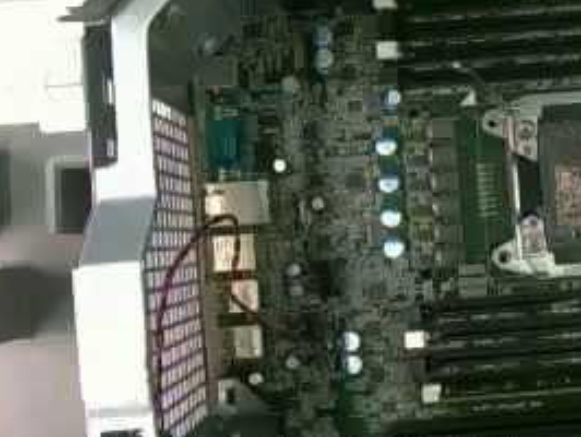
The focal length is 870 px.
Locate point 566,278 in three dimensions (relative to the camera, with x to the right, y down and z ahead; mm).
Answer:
(114, 25, 346)

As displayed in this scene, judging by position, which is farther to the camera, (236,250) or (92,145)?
(236,250)

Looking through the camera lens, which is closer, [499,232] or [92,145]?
[92,145]

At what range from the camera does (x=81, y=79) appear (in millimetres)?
233

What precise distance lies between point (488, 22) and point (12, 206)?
216 mm

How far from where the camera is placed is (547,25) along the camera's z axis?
346 millimetres

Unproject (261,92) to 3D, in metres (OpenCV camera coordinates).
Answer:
(-0.011, -0.052, 0.366)

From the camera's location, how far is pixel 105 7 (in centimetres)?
23.0

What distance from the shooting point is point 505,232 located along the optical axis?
35.0cm

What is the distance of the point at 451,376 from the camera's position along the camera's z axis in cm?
34.9

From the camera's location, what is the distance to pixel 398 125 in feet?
1.17

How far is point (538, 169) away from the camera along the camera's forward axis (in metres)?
0.35

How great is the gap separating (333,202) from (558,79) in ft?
0.35

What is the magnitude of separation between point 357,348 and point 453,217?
6.6cm

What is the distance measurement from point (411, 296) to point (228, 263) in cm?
7.7

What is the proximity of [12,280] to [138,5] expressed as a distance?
178 millimetres

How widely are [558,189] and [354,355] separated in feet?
0.35

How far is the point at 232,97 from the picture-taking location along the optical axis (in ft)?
1.20

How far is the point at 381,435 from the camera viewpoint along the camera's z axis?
356mm

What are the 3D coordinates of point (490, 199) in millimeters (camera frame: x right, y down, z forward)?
(83, -8, 351)
